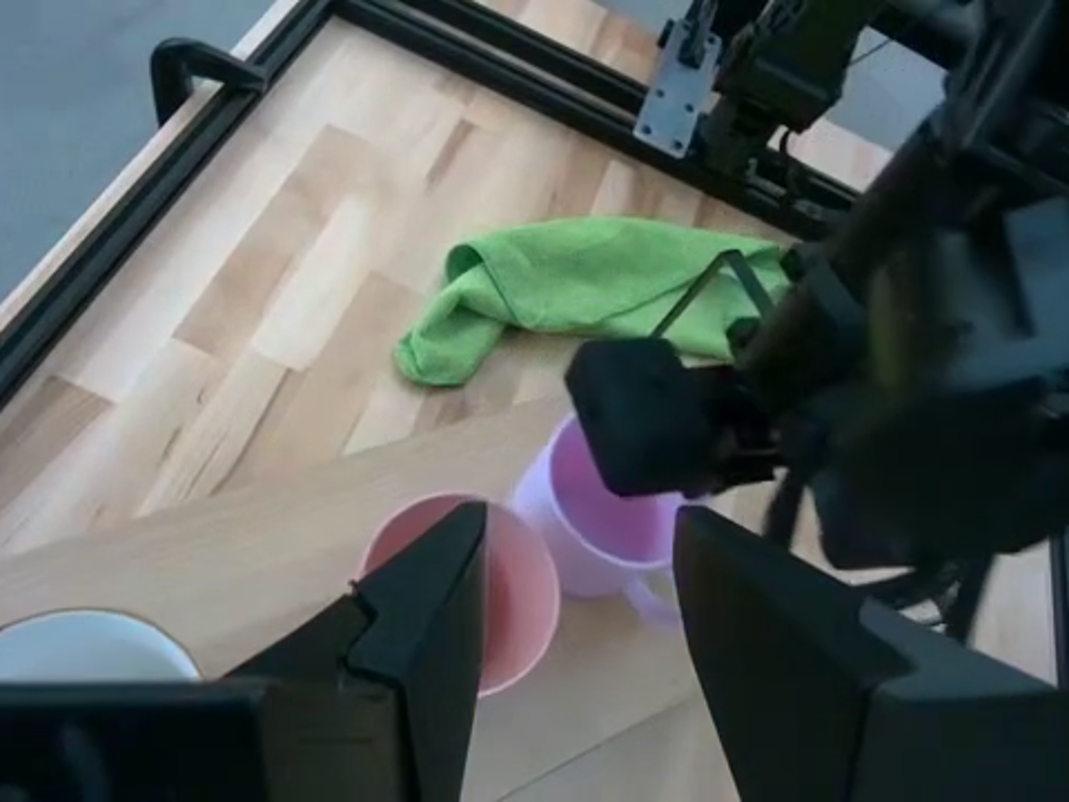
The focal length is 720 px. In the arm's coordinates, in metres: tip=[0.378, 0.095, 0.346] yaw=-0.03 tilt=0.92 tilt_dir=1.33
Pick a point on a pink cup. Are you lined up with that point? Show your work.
Pink cup: at (517, 584)
Where the gripper would land if it went straight down: (378, 757)
Error right in the image ~ 0.042 m
Error up in the image ~ 0.058 m
Image right, in the arm's axes = (cos(yaw), sin(yaw)) = (cos(-0.03), sin(-0.03)) = (1.000, -0.030)
Image up, in the arm's axes = (-sin(yaw), cos(yaw)) = (0.030, 1.000)
Move = error right * image right + error up * image up = 0.042 * (1.000, -0.030) + 0.058 * (0.030, 1.000) = (0.044, 0.057) m
Goal = tip + move = (0.378, 0.095) + (0.044, 0.057) = (0.422, 0.152) m
Length of the move = sqrt(0.044**2 + 0.057**2) = 0.072 m
Lined up (within 0.02 m)? 0.072 >= 0.02, so no
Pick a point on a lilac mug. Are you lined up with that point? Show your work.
Lilac mug: at (611, 531)
Where the gripper would land if it went straight down: (378, 757)
Error right in the image ~ 0.096 m
Error up in the image ~ 0.095 m
Image right, in the arm's axes = (cos(yaw), sin(yaw)) = (cos(-0.03), sin(-0.03)) = (1.000, -0.030)
Image up, in the arm's axes = (-sin(yaw), cos(yaw)) = (0.030, 1.000)
Move = error right * image right + error up * image up = 0.096 * (1.000, -0.030) + 0.095 * (0.030, 1.000) = (0.099, 0.092) m
Goal = tip + move = (0.378, 0.095) + (0.099, 0.092) = (0.477, 0.187) m
Length of the move = sqrt(0.099**2 + 0.092**2) = 0.135 m
Lined up (within 0.02 m)? 0.135 >= 0.02, so no
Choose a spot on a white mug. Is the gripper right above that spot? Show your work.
White mug: at (45, 653)
Where the gripper would land if it went straight down: (378, 757)
Error right in the image ~ -0.124 m
Error up in the image ~ 0.012 m
Image right, in the arm's axes = (cos(yaw), sin(yaw)) = (cos(-0.03), sin(-0.03)) = (1.000, -0.030)
Image up, in the arm's axes = (-sin(yaw), cos(yaw)) = (0.030, 1.000)
Move = error right * image right + error up * image up = -0.124 * (1.000, -0.030) + 0.012 * (0.030, 1.000) = (-0.124, 0.016) m
Goal = tip + move = (0.378, 0.095) + (-0.124, 0.016) = (0.254, 0.111) m
Length of the move = sqrt((-0.124)**2 + 0.016**2) = 0.125 m
Lined up (within 0.02 m)? 0.125 >= 0.02, so no
